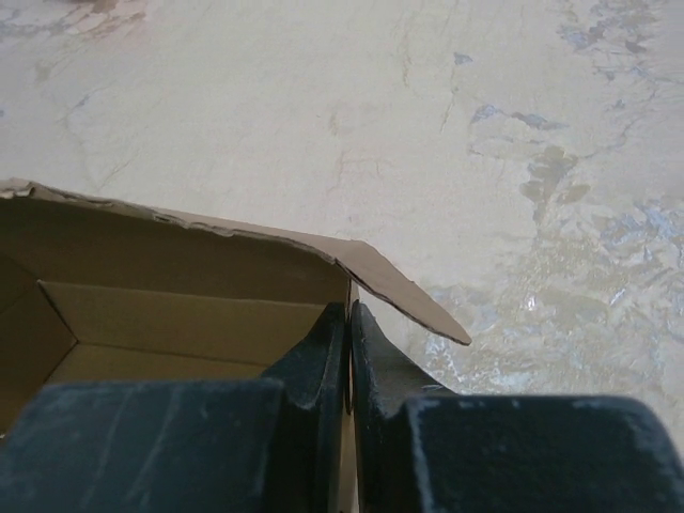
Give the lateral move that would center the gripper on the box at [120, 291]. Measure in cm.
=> Maybe 11.2 centimeters left.
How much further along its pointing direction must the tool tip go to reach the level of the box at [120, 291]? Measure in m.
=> Around 0.038 meters to go.
